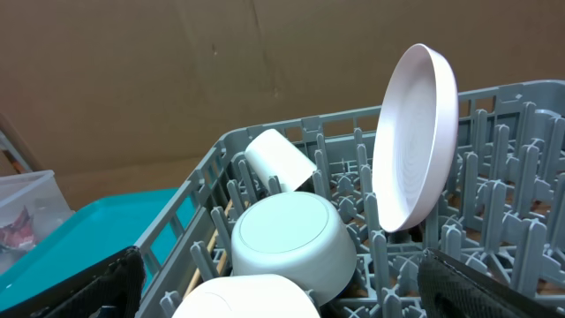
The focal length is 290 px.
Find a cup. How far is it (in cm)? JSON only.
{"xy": [278, 159], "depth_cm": 37.1}
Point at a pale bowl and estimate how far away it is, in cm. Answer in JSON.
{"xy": [291, 243], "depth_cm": 22.2}
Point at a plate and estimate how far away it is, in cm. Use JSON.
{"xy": [414, 141], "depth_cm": 29.5}
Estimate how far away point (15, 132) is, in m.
0.805
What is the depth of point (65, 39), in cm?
63.1
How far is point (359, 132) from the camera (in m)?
0.450
